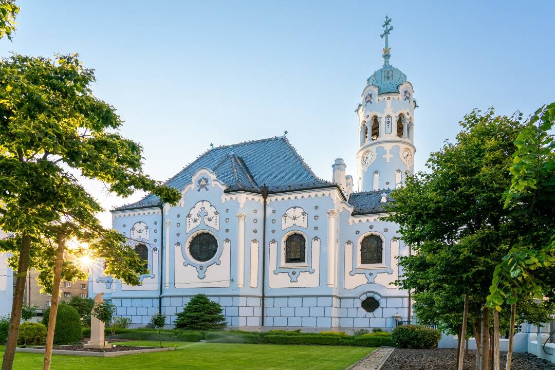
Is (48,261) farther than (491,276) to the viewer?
Yes

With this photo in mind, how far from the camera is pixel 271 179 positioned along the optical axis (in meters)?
38.7

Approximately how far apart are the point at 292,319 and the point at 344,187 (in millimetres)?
11489

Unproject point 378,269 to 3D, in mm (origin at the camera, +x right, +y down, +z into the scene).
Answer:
(7397, 6124, 34781)

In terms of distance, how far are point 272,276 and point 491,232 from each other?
28.6 metres

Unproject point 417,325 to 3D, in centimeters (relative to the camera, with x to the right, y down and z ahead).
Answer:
(839, 842, 2859)

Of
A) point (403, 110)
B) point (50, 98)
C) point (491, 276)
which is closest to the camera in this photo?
point (491, 276)

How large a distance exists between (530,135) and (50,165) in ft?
29.1

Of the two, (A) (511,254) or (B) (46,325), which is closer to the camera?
(A) (511,254)

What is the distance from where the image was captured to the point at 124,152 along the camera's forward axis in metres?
11.5

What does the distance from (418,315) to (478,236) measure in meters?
11.1

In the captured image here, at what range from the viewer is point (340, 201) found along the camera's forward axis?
3709 cm

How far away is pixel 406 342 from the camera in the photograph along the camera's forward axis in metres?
26.7

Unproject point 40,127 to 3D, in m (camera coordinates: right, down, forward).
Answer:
(-4.52, -1.09, 9.10)

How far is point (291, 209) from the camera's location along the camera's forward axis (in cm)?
3641

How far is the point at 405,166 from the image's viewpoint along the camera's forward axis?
4550 cm

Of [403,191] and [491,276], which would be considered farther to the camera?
[403,191]

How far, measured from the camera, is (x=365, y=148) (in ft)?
156

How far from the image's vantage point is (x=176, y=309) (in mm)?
36938

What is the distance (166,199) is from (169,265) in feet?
87.8

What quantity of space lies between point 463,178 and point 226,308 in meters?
28.1

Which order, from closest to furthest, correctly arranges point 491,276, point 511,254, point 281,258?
1. point 511,254
2. point 491,276
3. point 281,258

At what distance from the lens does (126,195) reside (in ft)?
39.4
